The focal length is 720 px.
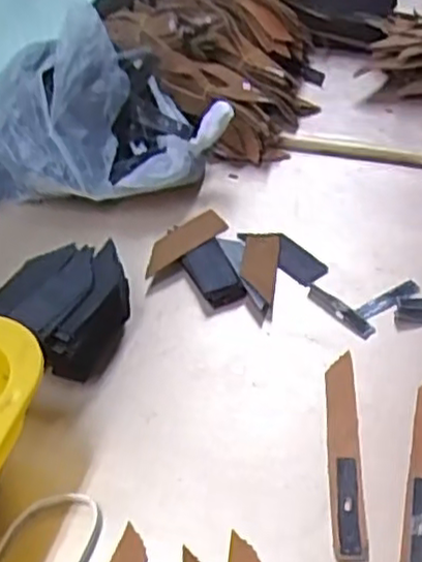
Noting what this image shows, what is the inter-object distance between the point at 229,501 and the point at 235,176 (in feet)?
0.864

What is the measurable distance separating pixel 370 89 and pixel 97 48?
8.85 inches

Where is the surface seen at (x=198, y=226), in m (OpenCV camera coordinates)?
(-0.008, -0.036, 0.489)

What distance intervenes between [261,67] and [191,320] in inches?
9.15

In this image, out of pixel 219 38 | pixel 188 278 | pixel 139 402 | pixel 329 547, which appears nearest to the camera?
pixel 329 547

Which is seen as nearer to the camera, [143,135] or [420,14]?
[143,135]

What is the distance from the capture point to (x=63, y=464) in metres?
0.374

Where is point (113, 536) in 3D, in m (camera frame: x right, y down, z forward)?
(-0.048, 0.126, 0.348)

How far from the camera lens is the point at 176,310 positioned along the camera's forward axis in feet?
1.478

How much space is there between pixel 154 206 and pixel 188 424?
19.2 centimetres

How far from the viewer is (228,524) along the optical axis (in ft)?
1.133

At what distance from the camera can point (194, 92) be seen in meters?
0.538

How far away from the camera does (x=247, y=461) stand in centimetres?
37.3

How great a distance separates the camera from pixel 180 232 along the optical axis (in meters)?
0.486

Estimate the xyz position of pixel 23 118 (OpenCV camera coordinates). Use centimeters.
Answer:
(-12.7, -10.9, 51.4)

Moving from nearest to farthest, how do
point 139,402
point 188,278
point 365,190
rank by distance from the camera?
point 139,402, point 188,278, point 365,190

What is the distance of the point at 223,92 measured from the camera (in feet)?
1.824

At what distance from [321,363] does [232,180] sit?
182 millimetres

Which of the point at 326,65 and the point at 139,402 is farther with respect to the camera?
the point at 326,65

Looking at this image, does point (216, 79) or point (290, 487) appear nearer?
point (290, 487)

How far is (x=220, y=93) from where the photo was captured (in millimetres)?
552

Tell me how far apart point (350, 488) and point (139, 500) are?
0.352 ft

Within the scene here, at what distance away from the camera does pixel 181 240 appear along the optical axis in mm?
483
